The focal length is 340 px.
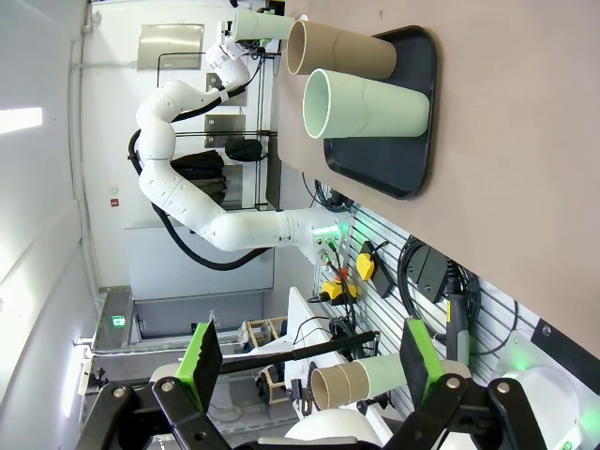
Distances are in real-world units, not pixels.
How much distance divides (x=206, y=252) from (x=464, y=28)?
13.622ft

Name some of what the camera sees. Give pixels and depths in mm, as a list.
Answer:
- brown cup [342, 52]: 435 mm
- tray [412, 141]: 466 mm

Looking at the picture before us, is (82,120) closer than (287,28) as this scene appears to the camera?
No

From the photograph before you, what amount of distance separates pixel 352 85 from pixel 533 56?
0.702ft

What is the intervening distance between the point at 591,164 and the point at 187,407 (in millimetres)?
344

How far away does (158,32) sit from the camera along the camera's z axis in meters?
3.497

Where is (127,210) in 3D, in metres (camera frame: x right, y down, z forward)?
(-2.339, -0.312, 4.122)

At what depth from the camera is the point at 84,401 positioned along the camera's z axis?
8.937 ft

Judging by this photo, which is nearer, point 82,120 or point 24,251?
point 24,251

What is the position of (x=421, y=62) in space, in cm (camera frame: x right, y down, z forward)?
(17.2, -24.5, 42.1)

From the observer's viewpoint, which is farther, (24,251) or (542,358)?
(24,251)

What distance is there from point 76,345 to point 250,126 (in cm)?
345.6

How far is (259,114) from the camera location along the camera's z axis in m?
4.177

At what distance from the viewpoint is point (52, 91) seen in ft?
8.669

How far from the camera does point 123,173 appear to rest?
3955mm

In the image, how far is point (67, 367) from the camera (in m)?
2.766

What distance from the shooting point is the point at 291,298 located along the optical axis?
4.467 feet

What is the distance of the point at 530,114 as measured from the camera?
0.278 meters
